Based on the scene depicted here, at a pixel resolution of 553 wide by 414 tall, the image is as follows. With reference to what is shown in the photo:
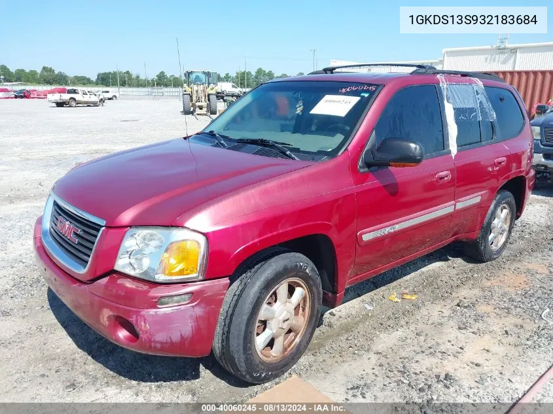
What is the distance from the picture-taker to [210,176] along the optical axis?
8.96 ft

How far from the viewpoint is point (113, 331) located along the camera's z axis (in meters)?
2.39

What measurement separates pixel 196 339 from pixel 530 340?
2.50 meters

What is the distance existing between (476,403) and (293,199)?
1.61m

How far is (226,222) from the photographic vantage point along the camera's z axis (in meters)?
2.36

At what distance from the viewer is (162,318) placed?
89.6 inches

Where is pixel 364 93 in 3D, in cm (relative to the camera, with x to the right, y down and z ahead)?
(65, -84, 337)

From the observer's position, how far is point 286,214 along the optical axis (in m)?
2.60

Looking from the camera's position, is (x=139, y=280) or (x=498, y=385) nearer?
(x=139, y=280)

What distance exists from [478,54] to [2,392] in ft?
105

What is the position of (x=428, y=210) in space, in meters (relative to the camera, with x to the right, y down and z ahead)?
(1.20, 0.03, 3.59)

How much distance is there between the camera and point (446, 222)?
3.86 metres

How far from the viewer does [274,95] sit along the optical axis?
3.88 metres

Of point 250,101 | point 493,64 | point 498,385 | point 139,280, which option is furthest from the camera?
point 493,64

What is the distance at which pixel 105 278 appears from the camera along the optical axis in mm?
2385

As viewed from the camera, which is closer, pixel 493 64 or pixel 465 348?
pixel 465 348

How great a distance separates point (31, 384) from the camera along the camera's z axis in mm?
2771

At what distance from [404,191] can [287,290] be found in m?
1.18

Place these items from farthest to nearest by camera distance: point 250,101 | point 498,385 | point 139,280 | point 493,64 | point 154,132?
1. point 493,64
2. point 154,132
3. point 250,101
4. point 498,385
5. point 139,280

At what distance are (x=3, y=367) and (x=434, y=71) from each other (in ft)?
12.9

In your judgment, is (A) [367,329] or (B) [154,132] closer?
(A) [367,329]

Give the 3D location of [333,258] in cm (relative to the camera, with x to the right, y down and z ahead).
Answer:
(37, 34, 299)

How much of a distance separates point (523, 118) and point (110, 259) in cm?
454
